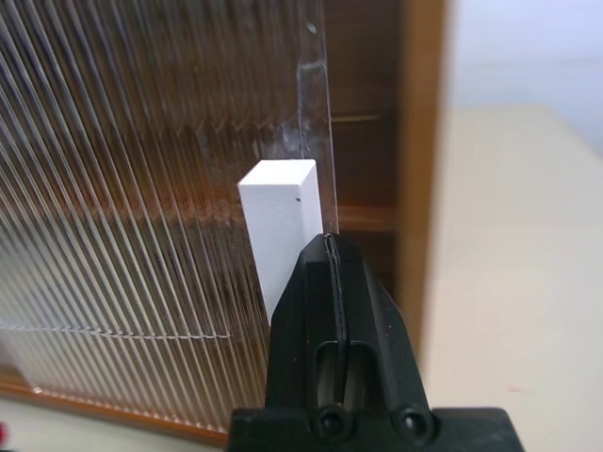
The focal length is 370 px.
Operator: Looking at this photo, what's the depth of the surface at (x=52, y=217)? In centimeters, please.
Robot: 14.4 cm
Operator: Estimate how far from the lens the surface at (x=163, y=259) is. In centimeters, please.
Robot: 14.1 cm
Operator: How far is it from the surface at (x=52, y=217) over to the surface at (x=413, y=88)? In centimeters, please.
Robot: 13.9 cm
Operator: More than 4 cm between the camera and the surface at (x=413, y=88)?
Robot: Yes
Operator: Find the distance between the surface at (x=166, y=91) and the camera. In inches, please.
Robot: 4.3 in
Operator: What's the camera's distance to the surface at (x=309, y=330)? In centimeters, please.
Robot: 7.0 cm
